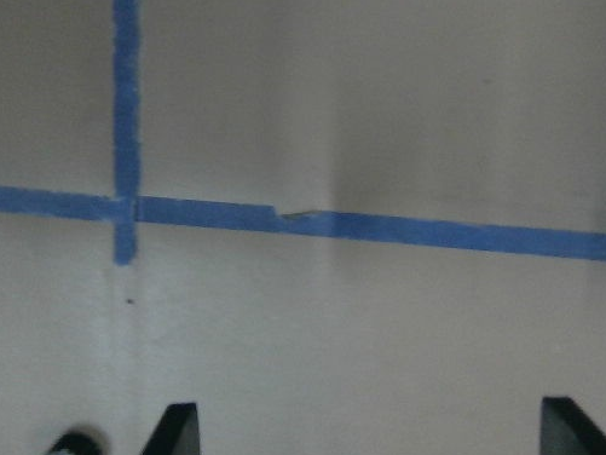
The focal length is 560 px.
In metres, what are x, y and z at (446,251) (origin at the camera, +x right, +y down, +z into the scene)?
(0.052, 0.009, 0.203)

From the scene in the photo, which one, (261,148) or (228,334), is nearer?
(261,148)

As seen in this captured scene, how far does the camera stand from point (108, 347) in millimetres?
228

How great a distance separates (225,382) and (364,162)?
0.341ft

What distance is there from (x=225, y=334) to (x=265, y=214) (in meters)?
0.051

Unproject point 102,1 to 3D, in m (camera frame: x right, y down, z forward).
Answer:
(-0.068, -0.076, 0.191)

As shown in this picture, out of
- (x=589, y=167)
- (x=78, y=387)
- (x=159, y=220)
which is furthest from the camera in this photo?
(x=78, y=387)

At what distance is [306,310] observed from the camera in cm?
21.5

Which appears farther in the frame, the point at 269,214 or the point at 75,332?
the point at 75,332

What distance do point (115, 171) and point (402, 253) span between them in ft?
0.356

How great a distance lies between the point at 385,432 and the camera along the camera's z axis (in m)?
0.227

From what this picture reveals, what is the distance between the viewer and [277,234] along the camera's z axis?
0.681ft

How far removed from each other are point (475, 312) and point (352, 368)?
5.2 cm

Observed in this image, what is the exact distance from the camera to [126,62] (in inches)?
7.69

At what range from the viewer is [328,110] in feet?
0.634

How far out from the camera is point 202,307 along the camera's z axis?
21.9 centimetres

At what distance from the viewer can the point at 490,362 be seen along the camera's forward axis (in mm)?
214

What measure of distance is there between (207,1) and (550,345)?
0.175 meters

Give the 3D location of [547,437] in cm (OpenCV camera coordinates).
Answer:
(6.1, 5.3, 14.1)

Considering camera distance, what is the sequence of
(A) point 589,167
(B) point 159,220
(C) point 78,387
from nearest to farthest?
(A) point 589,167 < (B) point 159,220 < (C) point 78,387

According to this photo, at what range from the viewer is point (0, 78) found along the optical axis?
0.201m

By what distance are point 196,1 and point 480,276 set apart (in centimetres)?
13.9
